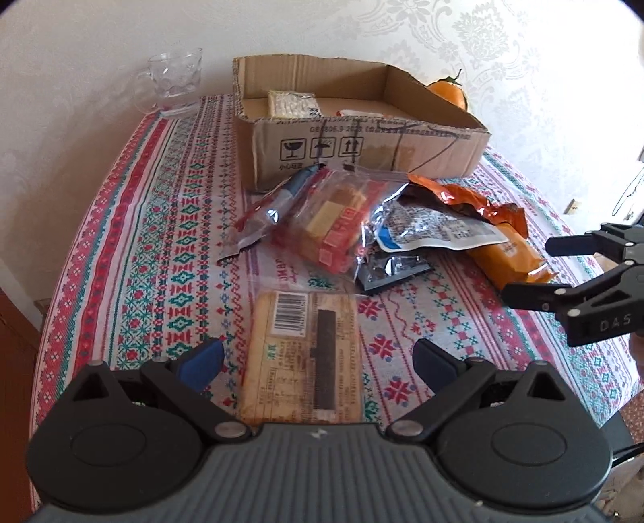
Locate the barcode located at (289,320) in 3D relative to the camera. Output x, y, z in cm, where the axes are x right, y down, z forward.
(-1.5, 2.6, 15.3)

